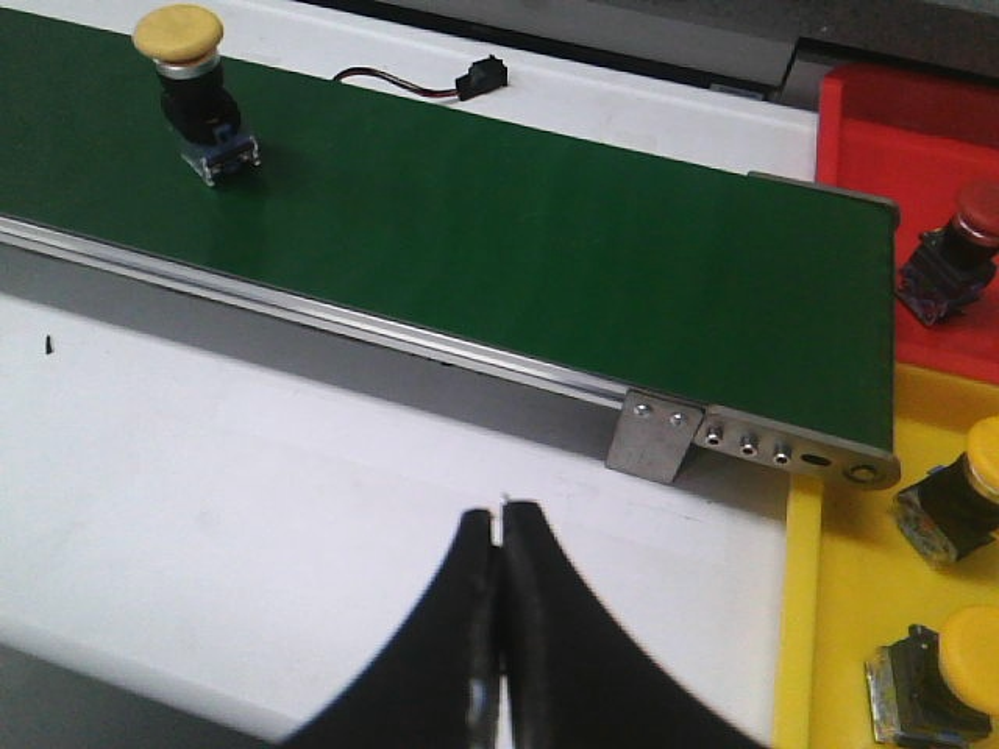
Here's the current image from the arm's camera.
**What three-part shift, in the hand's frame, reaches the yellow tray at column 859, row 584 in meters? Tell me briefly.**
About 0.161 m right, 0.150 m down and 0.197 m forward.

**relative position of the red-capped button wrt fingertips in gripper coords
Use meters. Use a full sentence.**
The red-capped button is 0.240 m right, 0.009 m up and 0.300 m forward.

